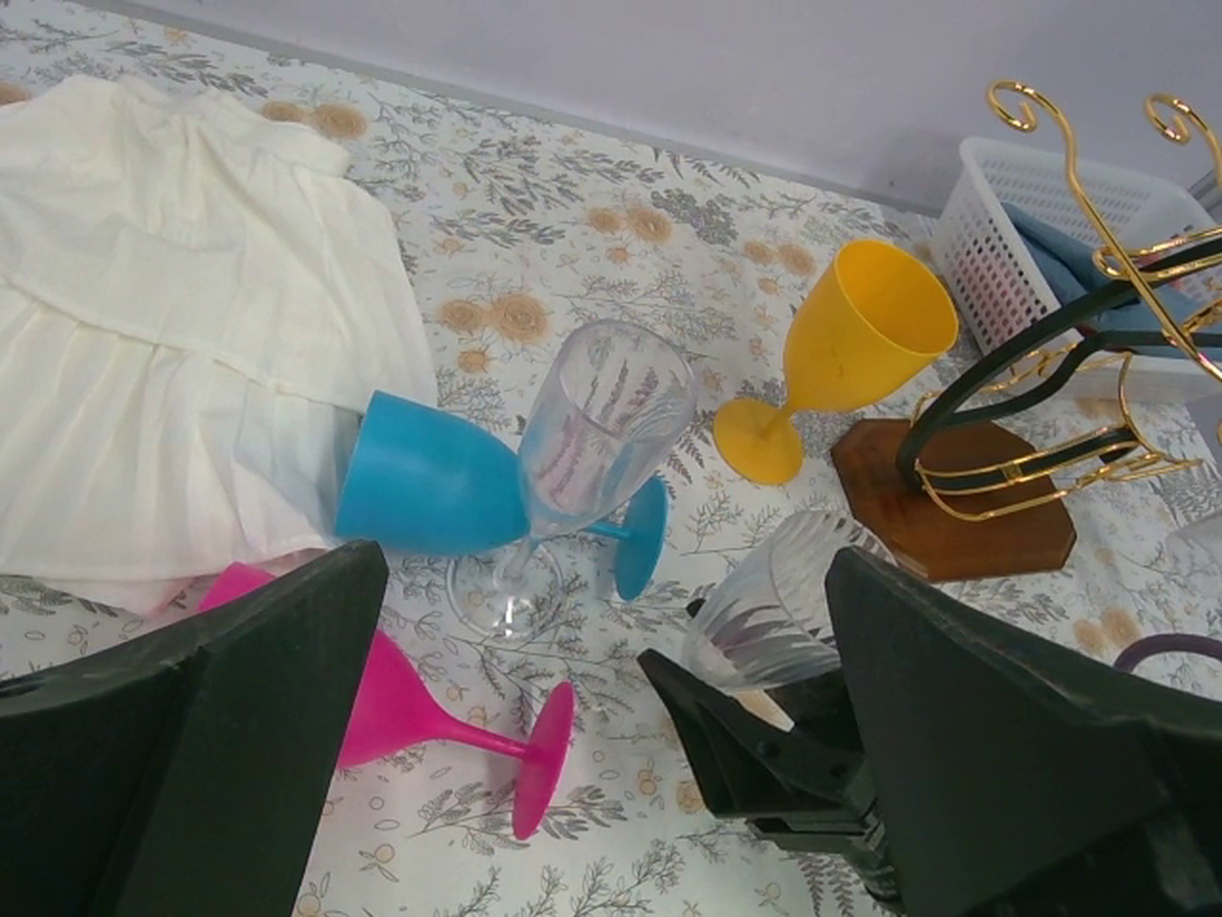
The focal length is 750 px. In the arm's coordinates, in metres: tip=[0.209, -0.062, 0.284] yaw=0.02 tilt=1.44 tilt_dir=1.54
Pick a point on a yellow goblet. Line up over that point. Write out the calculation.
Yellow goblet: pixel (837, 329)
Spot straight below the gripper: (422, 779)
Error right in the image ≈ 0.180 m
Error up in the image ≈ 0.220 m
Image right, in the arm's axes = (cos(yaw), sin(yaw)) = (cos(0.02), sin(0.02)) = (1.000, 0.020)
Image up, in the arm's axes = (-sin(yaw), cos(yaw)) = (-0.020, 1.000)
Move = error right * image right + error up * image up = 0.180 * (1.000, 0.020) + 0.220 * (-0.020, 1.000) = (0.176, 0.224) m
Goal = tip + move = (0.209, -0.062) + (0.176, 0.224) = (0.385, 0.162) m
Distance to move = sqrt(0.176^2 + 0.224^2) = 0.285 m
Lined up to begin with (within 0.02 m)? 0.285 >= 0.02, so no
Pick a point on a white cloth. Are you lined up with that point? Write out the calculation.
White cloth: pixel (210, 306)
Spot straight below the gripper: (422, 779)
Error right in the image ≈ -0.149 m
Error up in the image ≈ 0.224 m
Image right, in the arm's axes = (cos(yaw), sin(yaw)) = (cos(0.02), sin(0.02)) = (1.000, 0.020)
Image up, in the arm's axes = (-sin(yaw), cos(yaw)) = (-0.020, 1.000)
Move = error right * image right + error up * image up = -0.149 * (1.000, 0.020) + 0.224 * (-0.020, 1.000) = (-0.153, 0.221) m
Goal = tip + move = (0.209, -0.062) + (-0.153, 0.221) = (0.056, 0.159) m
Distance to move = sqrt((-0.153)^2 + 0.221^2) = 0.269 m
Lined up (within 0.02 m)? 0.269 >= 0.02, so no
